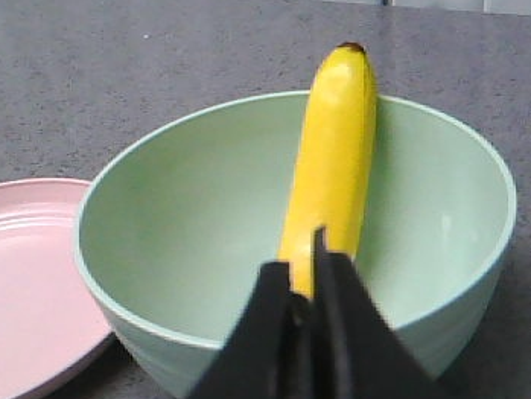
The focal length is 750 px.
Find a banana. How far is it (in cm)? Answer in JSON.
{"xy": [329, 162], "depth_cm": 38.0}
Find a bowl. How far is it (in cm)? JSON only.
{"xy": [193, 204], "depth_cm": 41.6}
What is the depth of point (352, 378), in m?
0.079
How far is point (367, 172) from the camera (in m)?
0.394
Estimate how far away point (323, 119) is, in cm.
38.7
